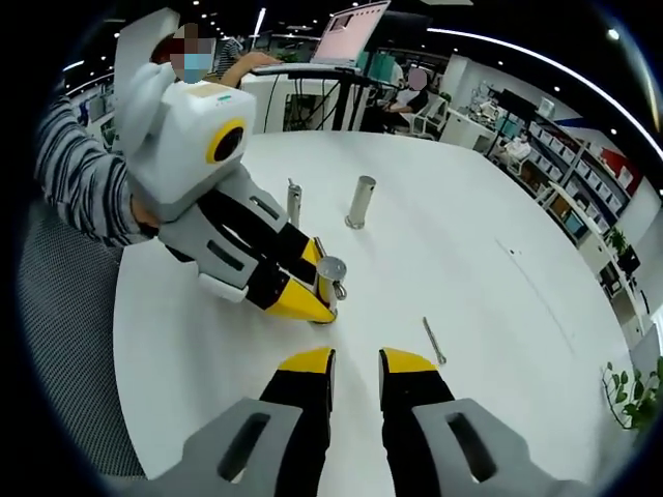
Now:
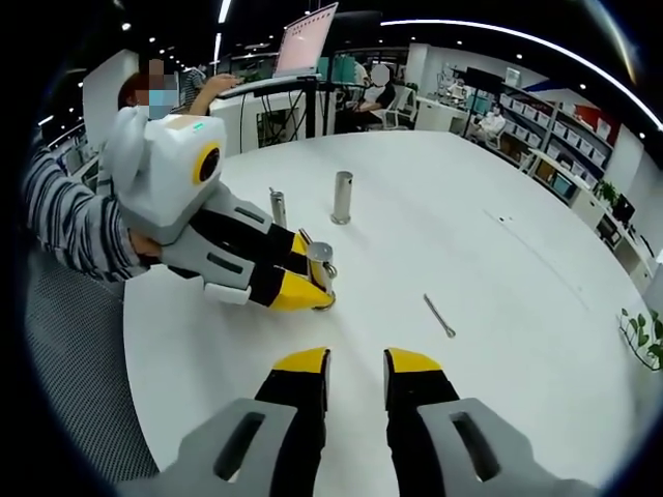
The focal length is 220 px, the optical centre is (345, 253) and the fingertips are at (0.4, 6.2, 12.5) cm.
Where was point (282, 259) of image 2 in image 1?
[289, 262]
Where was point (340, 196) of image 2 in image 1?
[359, 200]
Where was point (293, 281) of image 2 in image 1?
[296, 290]
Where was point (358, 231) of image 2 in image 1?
[371, 239]
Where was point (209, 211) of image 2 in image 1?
[222, 194]
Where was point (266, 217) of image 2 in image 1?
[282, 214]
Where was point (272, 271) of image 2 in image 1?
[276, 274]
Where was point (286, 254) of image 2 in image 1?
[295, 258]
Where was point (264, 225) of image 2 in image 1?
[278, 222]
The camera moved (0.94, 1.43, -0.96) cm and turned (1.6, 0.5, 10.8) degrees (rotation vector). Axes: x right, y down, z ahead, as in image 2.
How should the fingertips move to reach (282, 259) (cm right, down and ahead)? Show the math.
Match in image 1: (289, 262)
Lens distortion: small
With the camera's turn undone = (289, 262) rotated by (-1.6, -0.5, -10.8) degrees = (290, 279)
Parallax in y = 279 − 259 = 20 px
Pixels from centre = 279 − 253 = 26 px
Depth = (focal length × move down − pixels from centre × move ahead) / parallax = (220 × 1.43 − 26 × (-0.96)) / 20 = (314.6 − (-24.96)) / 20 = 339.56 / 20 = 17.0 cm
Right of the camera = (x − centre x) × depth / focal length = (282 − 345) × 17.0 / 220 = -4.9 cm
Down from the camera = (y − centre y) × depth / focal length = (259 − 253) × 17.0 / 220 = 0.5 cm
Offset = (right, down, depth) − fingertips = (-4.9, 0.5, 17.0) − (0.4, 6.2, 12.5) = (-5.3, -5.7, 4.5) cm
Is that point where the fingertips would close? no
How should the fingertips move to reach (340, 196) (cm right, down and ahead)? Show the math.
Match in image 1: (359, 200)
Lens distortion: small
With the camera's turn undone = (359, 200) rotated by (-1.6, -0.5, -10.8) degrees = (347, 205)
Parallax in y = 205 − 196 = 9 px, too small to triangulate
Depth ≈ 25.2 cm
Right of the camera ≈ -0.6 cm
Down from the camera ≈ -6.7 cm
Offset = (right, down, depth) − fingertips = (-0.6, -6.7, 25.2) − (0.4, 6.2, 12.5) = (-1.0, -12.9, 12.7) cm
Is that point where the fingertips would close? no
